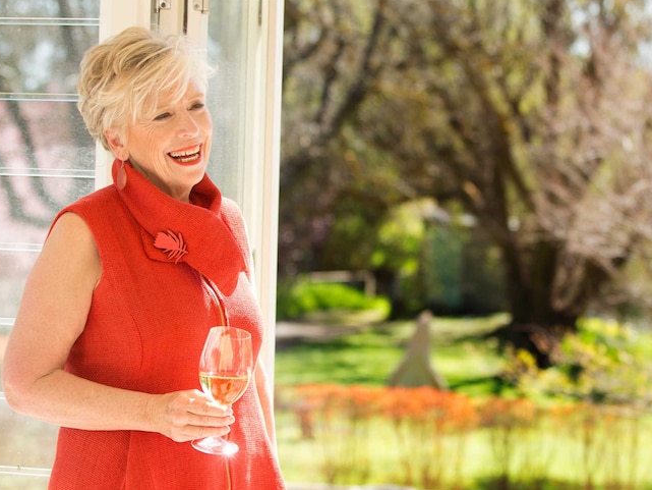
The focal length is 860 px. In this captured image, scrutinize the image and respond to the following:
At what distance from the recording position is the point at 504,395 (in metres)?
8.24

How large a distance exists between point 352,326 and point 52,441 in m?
10.00

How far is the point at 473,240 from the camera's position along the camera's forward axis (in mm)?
11154

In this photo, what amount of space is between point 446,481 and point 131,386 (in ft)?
15.3

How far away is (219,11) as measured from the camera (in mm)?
1957

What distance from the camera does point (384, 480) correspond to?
5681 mm

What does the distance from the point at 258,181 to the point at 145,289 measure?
0.88 meters

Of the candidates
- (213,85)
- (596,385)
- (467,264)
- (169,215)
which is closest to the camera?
(169,215)

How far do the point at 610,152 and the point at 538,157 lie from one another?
4.52 ft

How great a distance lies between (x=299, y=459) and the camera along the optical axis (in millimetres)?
6365

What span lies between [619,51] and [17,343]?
16.4ft

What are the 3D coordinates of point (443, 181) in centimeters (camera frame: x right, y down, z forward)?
(121, -64, 876)

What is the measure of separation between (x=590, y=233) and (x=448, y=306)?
19.9ft

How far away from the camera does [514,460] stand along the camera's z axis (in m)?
5.70

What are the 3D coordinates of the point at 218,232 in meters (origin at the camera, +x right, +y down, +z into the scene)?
(-0.17, -0.02, 1.35)

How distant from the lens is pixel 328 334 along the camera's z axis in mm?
11318

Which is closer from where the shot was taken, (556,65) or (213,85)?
(213,85)

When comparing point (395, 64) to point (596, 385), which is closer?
point (596, 385)

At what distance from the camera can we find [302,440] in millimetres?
6509

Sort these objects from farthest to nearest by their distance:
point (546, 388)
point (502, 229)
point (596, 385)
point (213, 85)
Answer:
point (502, 229) > point (546, 388) > point (596, 385) > point (213, 85)

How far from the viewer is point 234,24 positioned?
2.09m

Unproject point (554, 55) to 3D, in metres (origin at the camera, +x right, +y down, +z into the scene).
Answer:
(1.81, -1.50, 6.75)

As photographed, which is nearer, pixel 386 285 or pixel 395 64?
pixel 395 64
